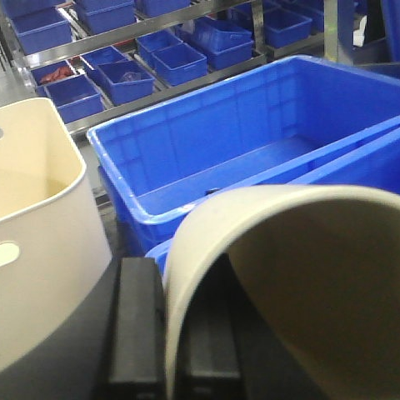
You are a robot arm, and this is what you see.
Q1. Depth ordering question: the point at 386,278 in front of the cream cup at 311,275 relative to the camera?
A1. yes

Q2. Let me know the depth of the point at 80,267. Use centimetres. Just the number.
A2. 42.8

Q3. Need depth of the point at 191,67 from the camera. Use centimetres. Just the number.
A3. 308.4

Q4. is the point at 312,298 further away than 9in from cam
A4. no

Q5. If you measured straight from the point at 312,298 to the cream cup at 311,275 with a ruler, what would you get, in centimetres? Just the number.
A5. 0.8

